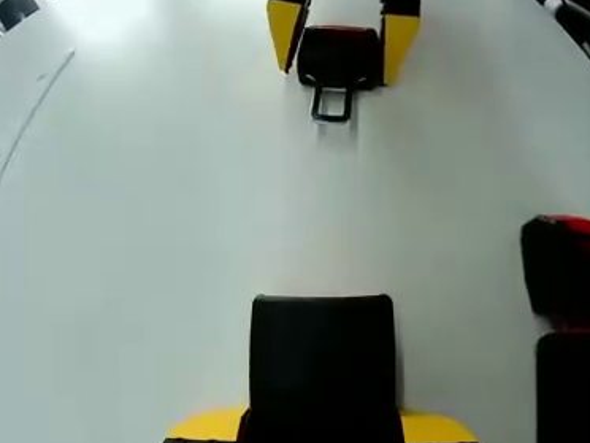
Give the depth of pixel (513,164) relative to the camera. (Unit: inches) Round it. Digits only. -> 6
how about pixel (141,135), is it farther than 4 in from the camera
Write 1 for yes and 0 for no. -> 1
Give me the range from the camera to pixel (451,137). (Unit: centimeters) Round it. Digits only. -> 17
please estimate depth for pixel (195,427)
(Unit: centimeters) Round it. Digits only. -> 8
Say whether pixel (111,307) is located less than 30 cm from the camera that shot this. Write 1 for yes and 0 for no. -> 1
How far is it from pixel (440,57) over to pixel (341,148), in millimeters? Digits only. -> 116
